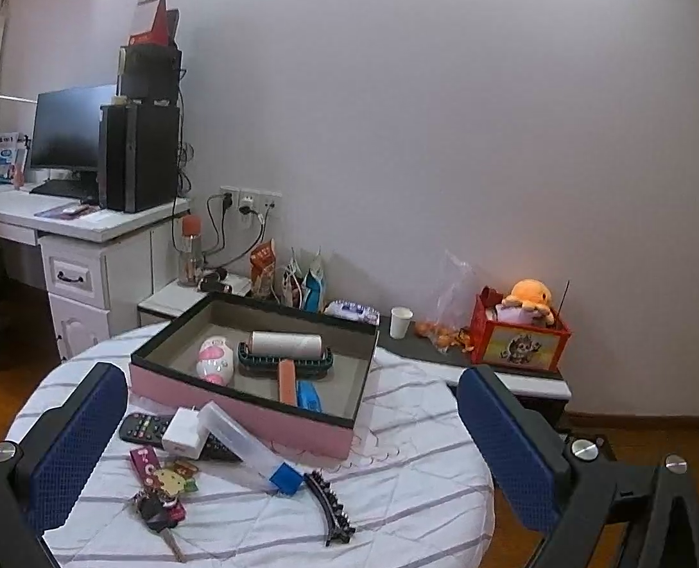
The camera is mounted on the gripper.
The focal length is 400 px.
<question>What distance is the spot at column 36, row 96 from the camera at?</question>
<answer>about 1.36 metres</answer>
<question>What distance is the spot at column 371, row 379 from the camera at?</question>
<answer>about 0.56 metres</answer>
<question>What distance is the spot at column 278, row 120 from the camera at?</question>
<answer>about 1.28 metres</answer>
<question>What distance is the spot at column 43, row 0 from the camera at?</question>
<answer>about 1.17 metres</answer>
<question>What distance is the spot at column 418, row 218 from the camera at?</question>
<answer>about 1.32 metres</answer>
